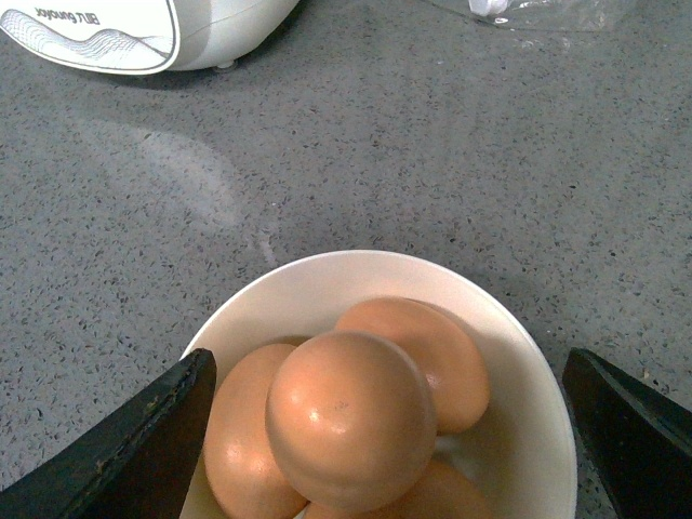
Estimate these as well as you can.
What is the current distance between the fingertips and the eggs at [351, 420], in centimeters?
1.8

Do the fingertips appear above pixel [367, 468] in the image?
yes

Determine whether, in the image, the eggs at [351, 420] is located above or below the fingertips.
below

